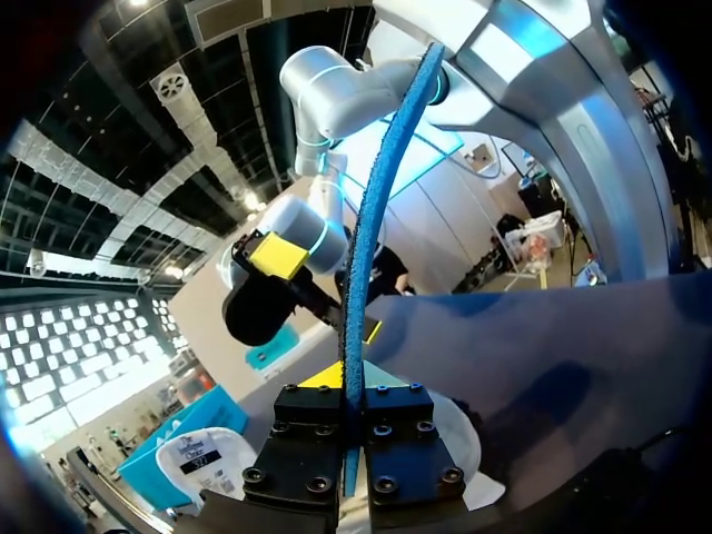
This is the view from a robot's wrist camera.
i need the depth for point (x=421, y=235)
Answer:
233 centimeters
More than 370 centimeters between the camera and point (x=474, y=266)? Write 1 for yes and 0 for no.
Answer:
0
How far does point (x=227, y=116) sit from point (x=501, y=384)?
Answer:
537 centimeters
Of point (x=464, y=392) and point (x=227, y=116), which one is farther from the camera?
Answer:
point (x=227, y=116)
What is the depth value of point (x=501, y=384)?
Answer:
19 centimeters
